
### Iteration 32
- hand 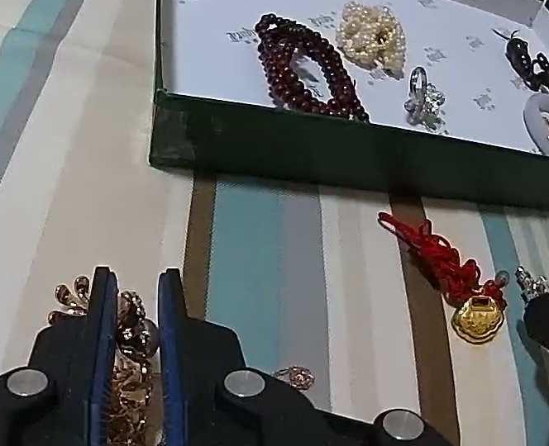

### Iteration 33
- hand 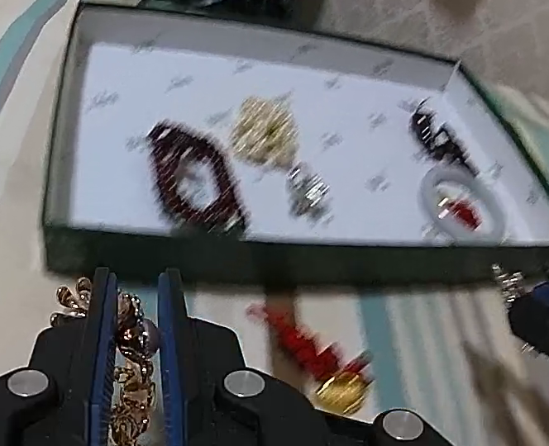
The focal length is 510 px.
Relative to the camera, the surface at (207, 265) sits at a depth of 21.7 centimeters.
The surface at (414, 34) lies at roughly 96.8 centimeters from the camera.
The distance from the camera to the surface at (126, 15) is 32.3 centimeters.
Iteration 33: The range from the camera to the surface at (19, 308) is 18.7 centimeters.
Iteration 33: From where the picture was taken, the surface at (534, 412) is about 23.8 centimeters away.
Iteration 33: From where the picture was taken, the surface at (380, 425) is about 7.4 centimeters away.
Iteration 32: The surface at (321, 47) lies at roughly 24.5 centimeters from the camera.
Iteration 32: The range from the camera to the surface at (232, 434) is 7.3 centimeters.
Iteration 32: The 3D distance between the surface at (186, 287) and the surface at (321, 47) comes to 14.8 centimeters.
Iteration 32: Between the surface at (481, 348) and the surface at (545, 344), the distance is 2.7 centimeters.
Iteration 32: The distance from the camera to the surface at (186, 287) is 15.6 centimeters.
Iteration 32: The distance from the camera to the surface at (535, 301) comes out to 17.8 centimeters.
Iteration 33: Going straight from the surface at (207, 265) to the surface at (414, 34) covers 90.7 centimeters.
